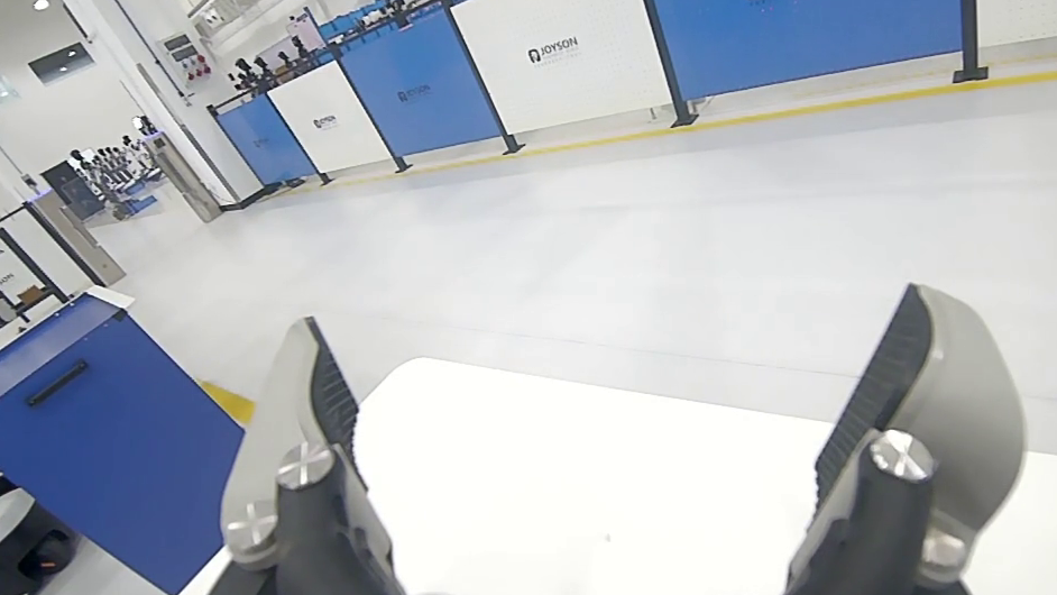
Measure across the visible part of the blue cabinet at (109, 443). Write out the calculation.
Actual span ~ 41.9 cm
Edges: (48, 510), (180, 366)
Span in the image = sqrt((180 - 48)**2 + (510 - 366)**2) = 195 px
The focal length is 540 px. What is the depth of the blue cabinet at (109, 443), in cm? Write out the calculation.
Depth = focal length * actual span / span in the image = 540 * 41.9 / 195 = 116.0 cm
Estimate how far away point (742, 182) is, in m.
2.48
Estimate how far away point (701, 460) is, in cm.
56.7
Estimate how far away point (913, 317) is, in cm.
8.8
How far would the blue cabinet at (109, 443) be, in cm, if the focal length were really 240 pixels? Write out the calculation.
Depth = focal length * actual span / span in the image = 240 * 41.9 / 195 = 51.6 cm
